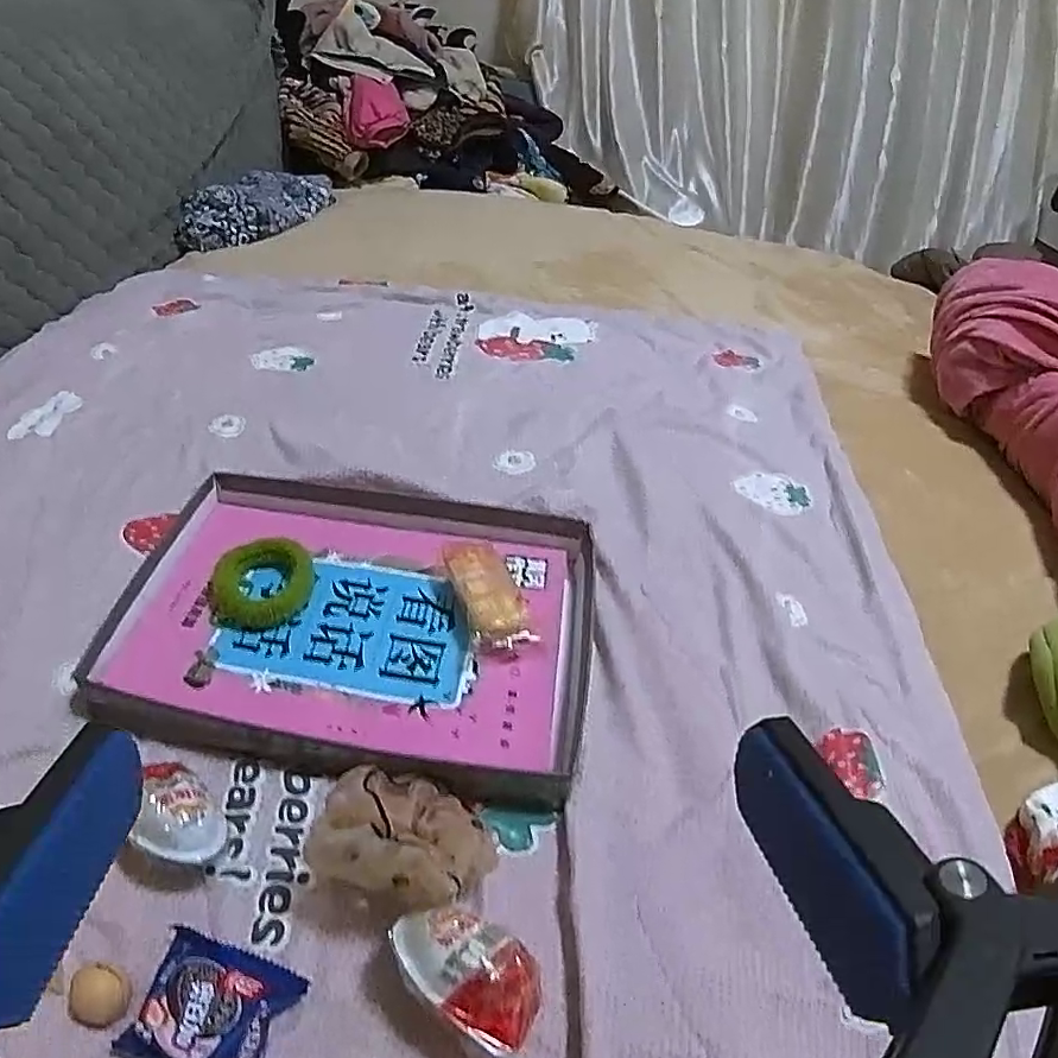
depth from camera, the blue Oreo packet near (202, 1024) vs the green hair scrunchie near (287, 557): closer
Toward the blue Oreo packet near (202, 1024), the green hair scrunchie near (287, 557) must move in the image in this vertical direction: down.
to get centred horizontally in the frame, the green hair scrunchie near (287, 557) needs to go right.
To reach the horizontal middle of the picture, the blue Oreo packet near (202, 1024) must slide right.
